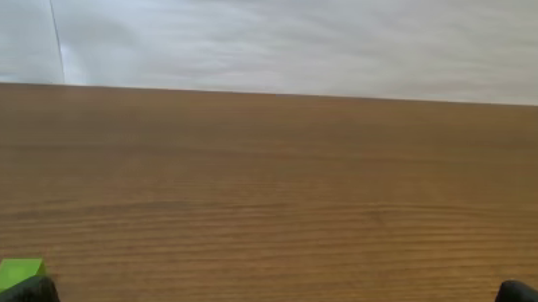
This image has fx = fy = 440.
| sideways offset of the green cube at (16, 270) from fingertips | 0.180 m left |
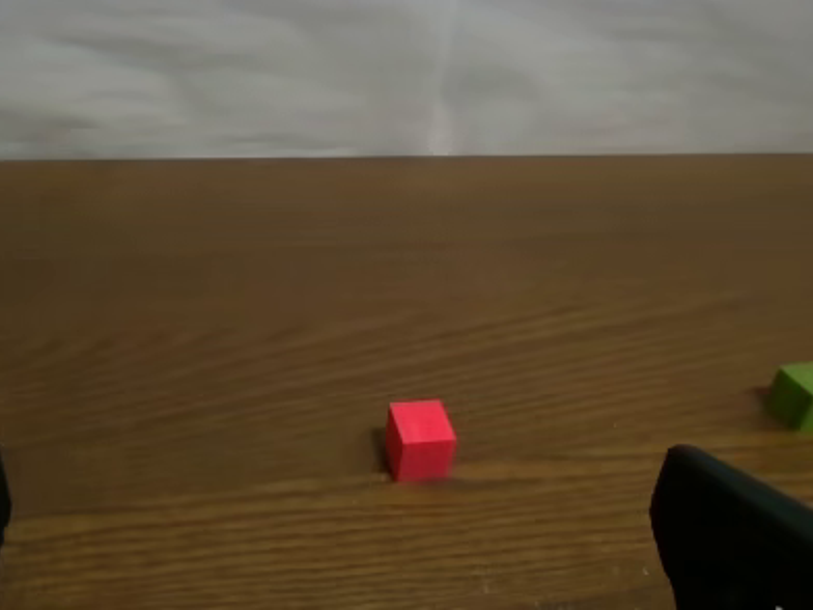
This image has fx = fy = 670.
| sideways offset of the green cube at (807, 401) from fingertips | 0.258 m right |
